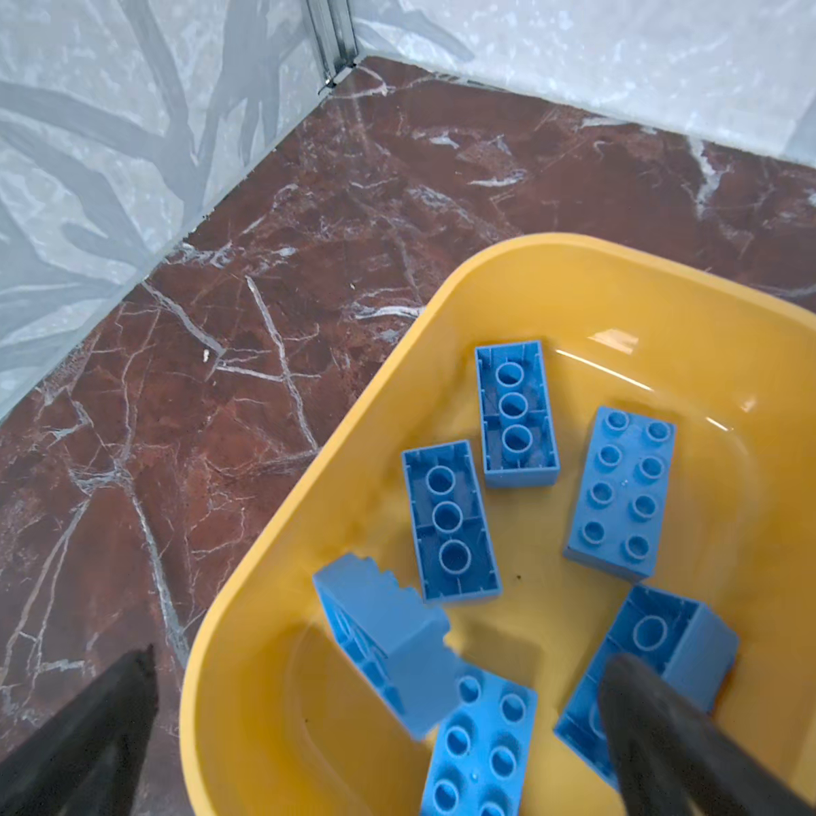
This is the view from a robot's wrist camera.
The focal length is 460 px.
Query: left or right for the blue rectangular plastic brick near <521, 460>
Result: Right
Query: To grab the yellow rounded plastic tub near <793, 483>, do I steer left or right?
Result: Right
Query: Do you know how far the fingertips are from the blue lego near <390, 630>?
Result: 5.9 centimetres
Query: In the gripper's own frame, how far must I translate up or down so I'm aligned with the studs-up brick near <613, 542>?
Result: Down 4.0 centimetres
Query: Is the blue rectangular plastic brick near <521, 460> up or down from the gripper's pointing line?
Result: Down
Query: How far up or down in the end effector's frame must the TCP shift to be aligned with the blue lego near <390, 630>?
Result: Down 4.0 centimetres
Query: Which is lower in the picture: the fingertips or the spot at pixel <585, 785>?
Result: The spot at pixel <585, 785>
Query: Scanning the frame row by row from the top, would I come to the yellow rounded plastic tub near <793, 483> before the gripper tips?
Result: Yes
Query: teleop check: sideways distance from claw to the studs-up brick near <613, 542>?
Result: Right 9.9 centimetres
